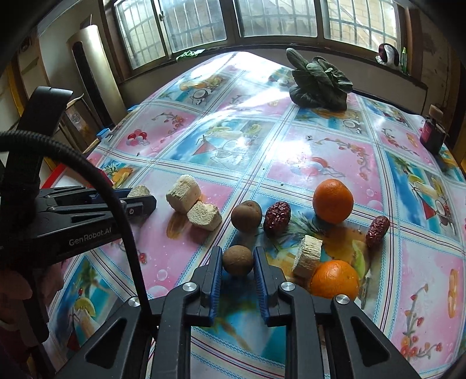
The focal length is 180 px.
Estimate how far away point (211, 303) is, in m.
0.07
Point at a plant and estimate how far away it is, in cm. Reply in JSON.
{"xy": [322, 86], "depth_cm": 25.1}
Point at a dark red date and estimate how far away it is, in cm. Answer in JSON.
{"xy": [279, 212], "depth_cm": 13.5}
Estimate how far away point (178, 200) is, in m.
0.15
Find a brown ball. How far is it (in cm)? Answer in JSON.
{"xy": [238, 261], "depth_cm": 11.1}
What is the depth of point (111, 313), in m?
0.11
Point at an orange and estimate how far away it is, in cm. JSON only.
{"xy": [332, 200], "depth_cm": 12.1}
